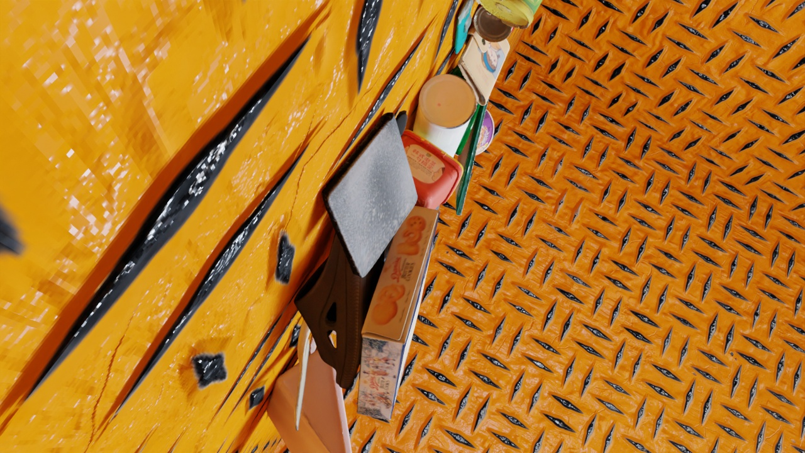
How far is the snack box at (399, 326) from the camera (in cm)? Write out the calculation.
Endpoints: (419, 206), (365, 415)
True size: about 24.7 cm
Apparent size = sqrt((419 - 365)^2 + (415 - 206)^2) = 216 px
Focal length: about 580 px
Distance from the camera = focal length * true size / apparent size = 580 * 24.7 / 216 = 66.3 cm
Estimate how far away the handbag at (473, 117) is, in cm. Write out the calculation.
Endpoints: (453, 68), (460, 154)
True size: about 13.0 cm
Apparent size = sqrt((460 - 453)^2 + (154 - 68)^2) = 86 px
Distance from the camera = focal length * true size / apparent size = 580 * 13.0 / 86 = 87.7 cm
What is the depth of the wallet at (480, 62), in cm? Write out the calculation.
Endpoints: (506, 39), (479, 103)
True size: about 9.6 cm
Apparent size = sqrt((506 - 479)^2 + (103 - 39)^2) = 69 px
Distance from the camera = focal length * true size / apparent size = 580 * 9.6 / 69 = 80.7 cm
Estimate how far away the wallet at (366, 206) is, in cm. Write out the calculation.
Endpoints: (403, 118), (359, 276)
True size: about 14.6 cm
Apparent size = sqrt((403 - 359)^2 + (276 - 118)^2) = 164 px
Distance from the camera = focal length * true size / apparent size = 580 * 14.6 / 164 = 51.6 cm
